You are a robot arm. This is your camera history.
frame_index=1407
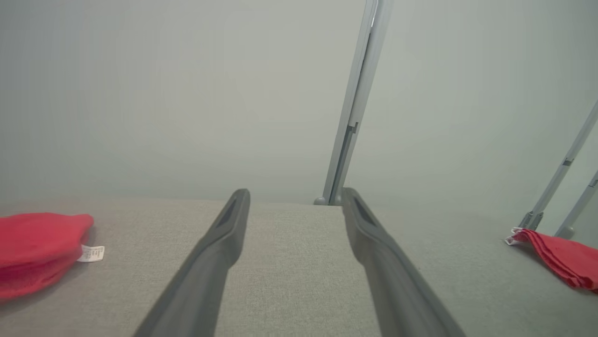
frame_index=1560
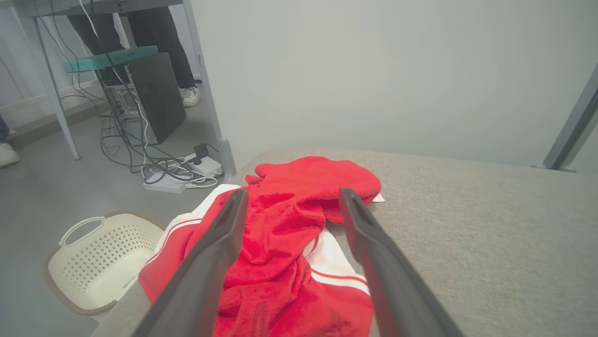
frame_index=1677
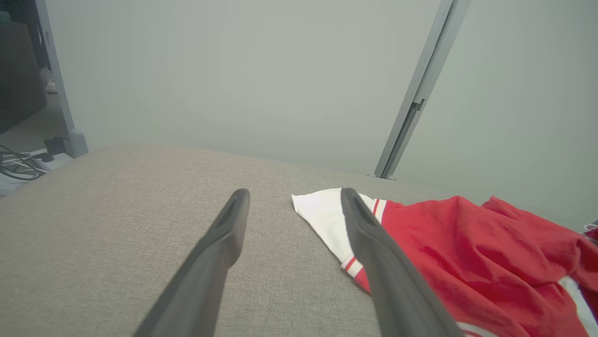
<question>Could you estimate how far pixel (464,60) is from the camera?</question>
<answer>23.8 in</answer>
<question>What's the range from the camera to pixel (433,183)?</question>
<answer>31.6 in</answer>
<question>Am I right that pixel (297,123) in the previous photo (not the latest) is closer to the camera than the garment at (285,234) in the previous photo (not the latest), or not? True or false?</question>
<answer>false</answer>
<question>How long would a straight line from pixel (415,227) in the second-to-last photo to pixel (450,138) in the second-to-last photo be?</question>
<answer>19.3 in</answer>
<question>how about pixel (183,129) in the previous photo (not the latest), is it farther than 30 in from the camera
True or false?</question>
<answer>true</answer>
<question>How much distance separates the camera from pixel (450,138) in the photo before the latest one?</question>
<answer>24.2 in</answer>
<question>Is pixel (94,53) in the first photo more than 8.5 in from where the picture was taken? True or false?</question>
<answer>true</answer>
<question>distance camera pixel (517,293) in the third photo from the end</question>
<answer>12.0 in</answer>
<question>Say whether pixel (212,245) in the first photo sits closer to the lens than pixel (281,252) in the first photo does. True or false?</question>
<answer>true</answer>
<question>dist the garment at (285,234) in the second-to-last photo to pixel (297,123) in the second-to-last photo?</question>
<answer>22.3 in</answer>
